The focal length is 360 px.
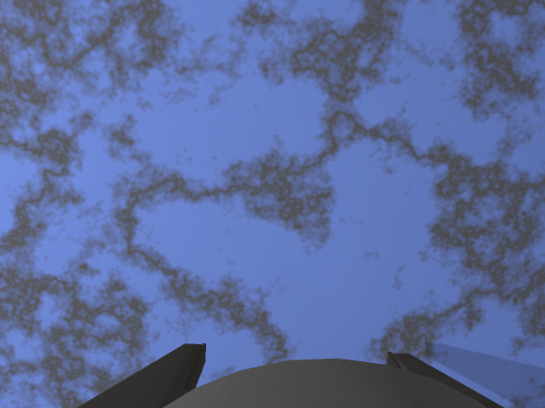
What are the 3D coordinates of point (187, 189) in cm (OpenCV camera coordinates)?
(-5.0, -0.9, 21.5)

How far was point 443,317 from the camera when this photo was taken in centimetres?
23.3

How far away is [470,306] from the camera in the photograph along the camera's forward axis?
233mm

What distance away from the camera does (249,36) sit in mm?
204

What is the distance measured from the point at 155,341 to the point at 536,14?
29.8cm

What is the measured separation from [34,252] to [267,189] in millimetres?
145

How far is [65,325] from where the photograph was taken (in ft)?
0.734

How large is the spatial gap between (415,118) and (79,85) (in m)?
0.194

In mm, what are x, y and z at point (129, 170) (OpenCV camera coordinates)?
(-84, -20, 212)

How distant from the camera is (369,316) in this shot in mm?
231

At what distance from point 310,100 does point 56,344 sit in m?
0.216

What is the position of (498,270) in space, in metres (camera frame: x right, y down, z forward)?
(0.143, 0.042, 0.230)

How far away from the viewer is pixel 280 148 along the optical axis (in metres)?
0.213

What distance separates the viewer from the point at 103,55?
0.202 m

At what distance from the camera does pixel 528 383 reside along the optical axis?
242 millimetres

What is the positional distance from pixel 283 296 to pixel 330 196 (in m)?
0.069

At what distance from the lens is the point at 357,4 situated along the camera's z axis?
20.4 centimetres

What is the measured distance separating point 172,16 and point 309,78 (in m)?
0.084
